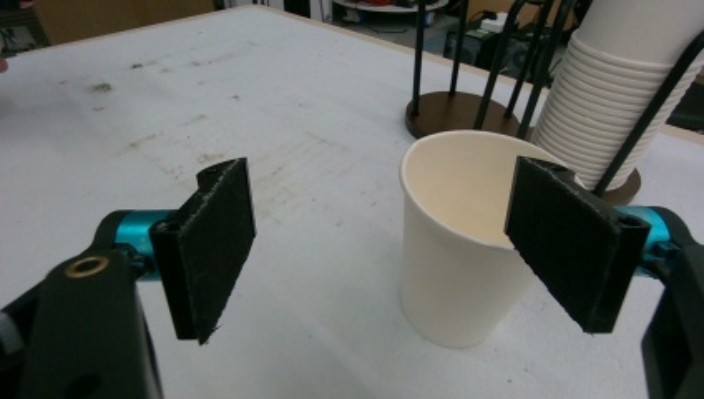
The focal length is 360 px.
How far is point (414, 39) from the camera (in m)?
2.576
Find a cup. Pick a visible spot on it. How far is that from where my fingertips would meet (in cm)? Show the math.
Where the fingertips would meet: pixel (380, 220), depth: about 11.2 cm
Cup: pixel (467, 276), depth: about 14.0 cm
Forward = object depth - fingertip depth = 14.0 - 11.2 = 2.8 cm
Right of the fingertips: about 3.6 cm
Down from the fingertips: about 2.4 cm
Total distance = sqrt(forward^2 + right^2 + down^2) = sqrt(2.8^2 + 3.6^2 + 2.4^2) = 5.2 cm
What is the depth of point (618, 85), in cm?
22.2
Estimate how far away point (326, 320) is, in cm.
19.6
